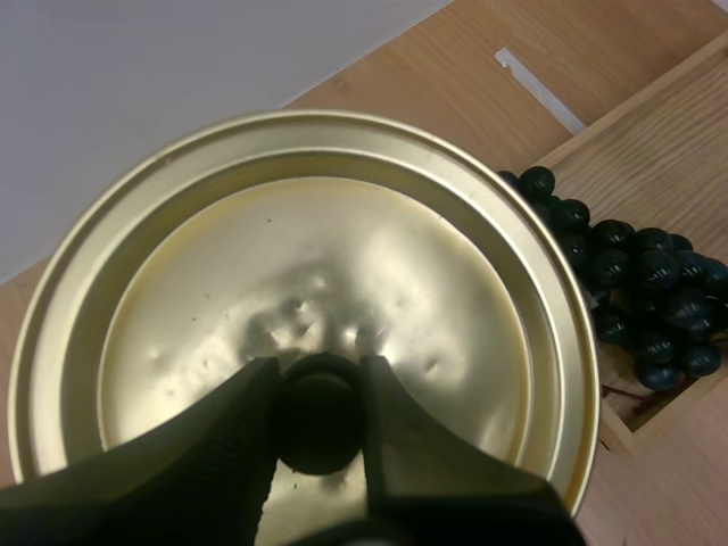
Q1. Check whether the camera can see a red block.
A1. no

